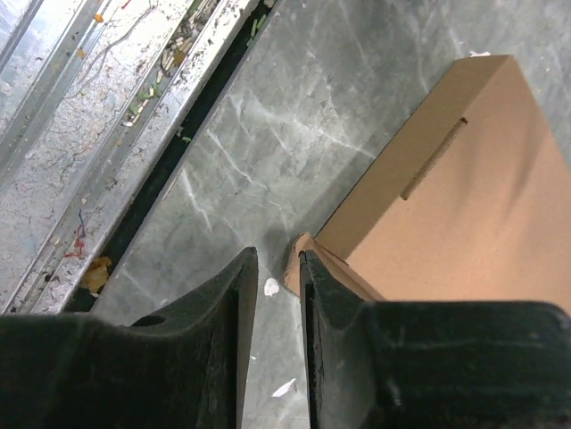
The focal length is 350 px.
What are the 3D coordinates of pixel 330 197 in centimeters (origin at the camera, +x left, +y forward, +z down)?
(-2.1, 18.9, -0.8)

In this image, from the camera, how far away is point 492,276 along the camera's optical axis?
20.4 cm

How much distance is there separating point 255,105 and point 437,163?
0.09 m

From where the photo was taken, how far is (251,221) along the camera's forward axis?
0.577 feet

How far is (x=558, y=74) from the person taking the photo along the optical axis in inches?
8.91

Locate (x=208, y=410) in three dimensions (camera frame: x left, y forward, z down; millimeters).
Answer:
(17, 72, 41)

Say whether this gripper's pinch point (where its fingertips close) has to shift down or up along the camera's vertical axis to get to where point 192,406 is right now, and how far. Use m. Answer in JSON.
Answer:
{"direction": "down", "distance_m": 0.020}

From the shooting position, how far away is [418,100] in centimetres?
19.3

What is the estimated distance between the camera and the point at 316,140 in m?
0.18

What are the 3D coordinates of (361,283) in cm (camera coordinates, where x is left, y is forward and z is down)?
(-3.4, 17.2, 3.5)

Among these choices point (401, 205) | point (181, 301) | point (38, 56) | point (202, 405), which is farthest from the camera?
point (401, 205)

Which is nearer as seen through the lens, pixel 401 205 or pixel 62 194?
pixel 62 194

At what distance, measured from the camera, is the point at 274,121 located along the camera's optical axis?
0.17 meters

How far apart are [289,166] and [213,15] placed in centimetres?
7.3

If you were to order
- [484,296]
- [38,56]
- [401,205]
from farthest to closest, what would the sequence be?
[484,296], [401,205], [38,56]

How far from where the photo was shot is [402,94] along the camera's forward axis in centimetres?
18.8

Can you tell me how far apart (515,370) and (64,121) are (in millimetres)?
158

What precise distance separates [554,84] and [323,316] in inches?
9.79

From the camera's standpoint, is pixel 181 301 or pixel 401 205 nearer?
pixel 181 301

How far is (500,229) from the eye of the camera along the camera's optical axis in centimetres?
19.5

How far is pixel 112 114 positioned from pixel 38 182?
0.04 meters

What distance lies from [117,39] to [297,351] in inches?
7.16

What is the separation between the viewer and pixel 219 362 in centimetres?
8.2

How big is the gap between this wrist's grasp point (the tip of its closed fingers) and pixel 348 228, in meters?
0.04

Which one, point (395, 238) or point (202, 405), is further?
point (395, 238)

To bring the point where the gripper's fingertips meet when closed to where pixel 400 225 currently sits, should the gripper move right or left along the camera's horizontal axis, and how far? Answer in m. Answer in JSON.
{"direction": "right", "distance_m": 0.055}

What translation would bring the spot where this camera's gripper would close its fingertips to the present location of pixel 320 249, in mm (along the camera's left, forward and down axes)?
(-18, 33, 3)
